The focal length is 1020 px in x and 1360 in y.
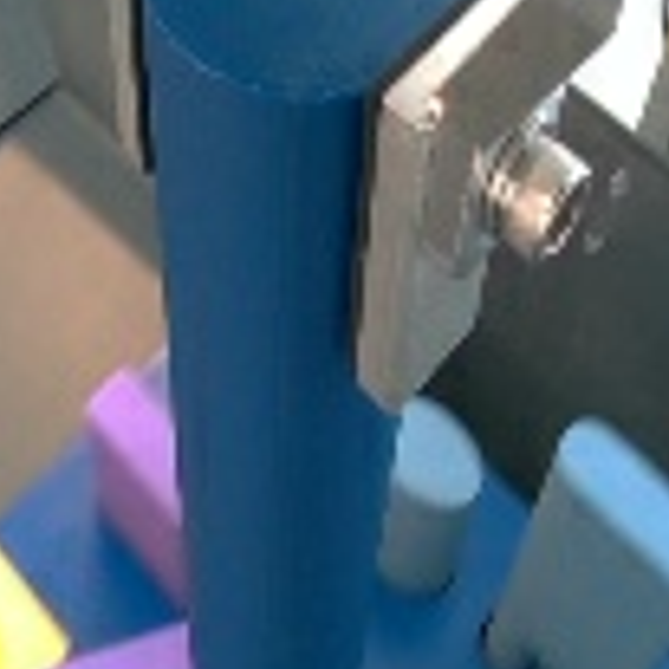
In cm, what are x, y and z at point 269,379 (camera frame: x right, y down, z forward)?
(-0.9, 0.5, 14.1)

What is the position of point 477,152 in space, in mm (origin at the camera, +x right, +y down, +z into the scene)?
(14, -14, 107)

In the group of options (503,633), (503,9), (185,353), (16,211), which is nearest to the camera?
(503,9)

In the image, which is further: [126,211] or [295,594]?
[126,211]

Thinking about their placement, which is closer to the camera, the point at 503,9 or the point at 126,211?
the point at 503,9

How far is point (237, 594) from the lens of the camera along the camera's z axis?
0.18m

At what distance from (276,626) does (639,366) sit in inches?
10.31

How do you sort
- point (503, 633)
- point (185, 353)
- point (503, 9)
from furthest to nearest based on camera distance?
point (503, 633) > point (185, 353) > point (503, 9)

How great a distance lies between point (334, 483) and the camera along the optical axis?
0.524ft

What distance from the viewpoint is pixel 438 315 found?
0.13 metres

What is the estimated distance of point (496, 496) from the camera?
42.2cm

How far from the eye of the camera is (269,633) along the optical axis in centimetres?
18.7

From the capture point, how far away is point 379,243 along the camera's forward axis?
12.0 centimetres

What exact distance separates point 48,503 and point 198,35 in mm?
307

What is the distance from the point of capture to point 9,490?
17.80 inches

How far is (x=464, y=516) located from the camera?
365 millimetres

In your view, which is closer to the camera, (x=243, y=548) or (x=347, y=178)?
(x=347, y=178)

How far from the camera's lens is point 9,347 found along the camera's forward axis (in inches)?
19.24

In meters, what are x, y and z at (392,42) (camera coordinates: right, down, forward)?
(0.006, -0.024, 0.116)

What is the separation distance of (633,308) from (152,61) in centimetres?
31.4

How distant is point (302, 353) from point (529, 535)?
0.21 metres

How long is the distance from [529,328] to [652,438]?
2.37 inches
